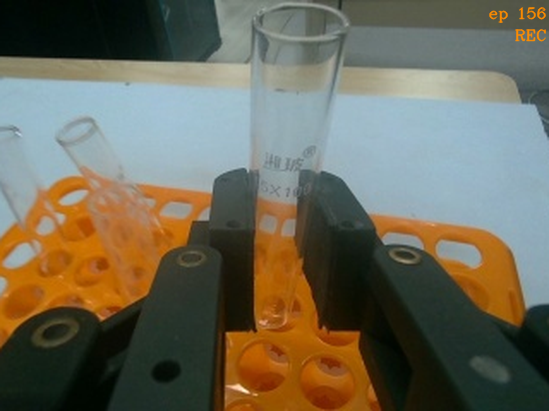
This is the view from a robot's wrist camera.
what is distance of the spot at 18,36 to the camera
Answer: approximately 110.5 cm
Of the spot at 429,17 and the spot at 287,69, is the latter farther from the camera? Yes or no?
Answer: no
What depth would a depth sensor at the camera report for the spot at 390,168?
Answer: approximately 28.0 cm
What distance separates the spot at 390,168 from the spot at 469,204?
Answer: approximately 5.8 cm
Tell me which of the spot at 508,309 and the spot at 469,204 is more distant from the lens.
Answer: the spot at 469,204
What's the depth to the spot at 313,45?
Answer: approximately 6.2 cm
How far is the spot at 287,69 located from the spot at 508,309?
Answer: approximately 13.0 cm
